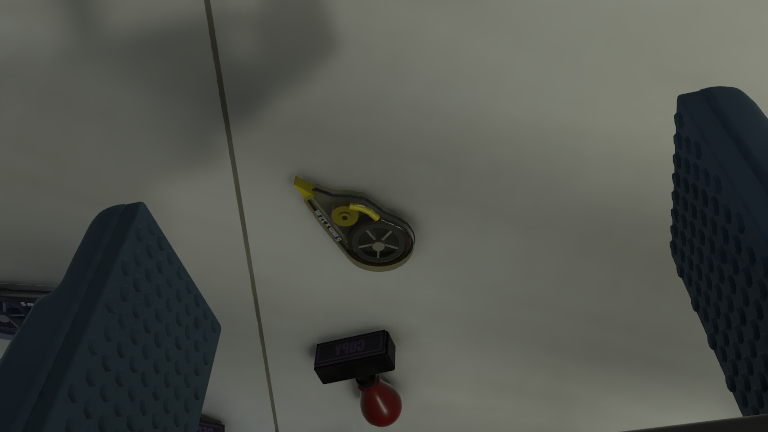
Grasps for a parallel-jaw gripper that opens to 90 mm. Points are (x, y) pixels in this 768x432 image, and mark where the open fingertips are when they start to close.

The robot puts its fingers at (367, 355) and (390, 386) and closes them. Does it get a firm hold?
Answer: No

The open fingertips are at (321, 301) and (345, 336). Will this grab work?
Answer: No

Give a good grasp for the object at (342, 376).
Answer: [[300, 357], [411, 339]]

